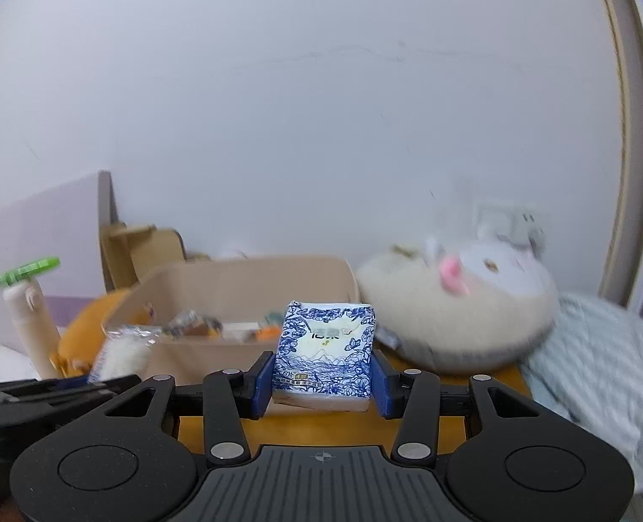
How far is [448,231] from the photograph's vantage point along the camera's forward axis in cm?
57.0

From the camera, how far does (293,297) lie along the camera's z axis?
469mm

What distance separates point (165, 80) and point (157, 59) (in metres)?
0.061

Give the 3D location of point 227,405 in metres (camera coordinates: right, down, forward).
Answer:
(-0.025, 0.038, 0.075)

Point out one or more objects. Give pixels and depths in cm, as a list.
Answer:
- white plush toy (472, 311): 30.7 cm
- blue-and-white tissue pack (324, 349): 13.6 cm

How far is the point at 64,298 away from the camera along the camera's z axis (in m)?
0.627

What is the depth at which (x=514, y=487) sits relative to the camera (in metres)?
0.038

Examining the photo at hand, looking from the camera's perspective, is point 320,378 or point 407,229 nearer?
point 320,378

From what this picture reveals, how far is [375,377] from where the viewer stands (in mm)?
118

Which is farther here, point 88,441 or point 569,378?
point 569,378

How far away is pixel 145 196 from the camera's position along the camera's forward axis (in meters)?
0.612

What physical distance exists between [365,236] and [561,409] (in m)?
0.453

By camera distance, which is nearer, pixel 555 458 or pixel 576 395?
pixel 555 458

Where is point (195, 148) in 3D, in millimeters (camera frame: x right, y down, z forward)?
(-247, -226, 565)

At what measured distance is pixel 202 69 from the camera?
50.5cm

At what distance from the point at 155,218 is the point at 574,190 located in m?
0.905

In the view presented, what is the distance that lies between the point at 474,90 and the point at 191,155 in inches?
21.68

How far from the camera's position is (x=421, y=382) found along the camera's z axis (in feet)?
0.296
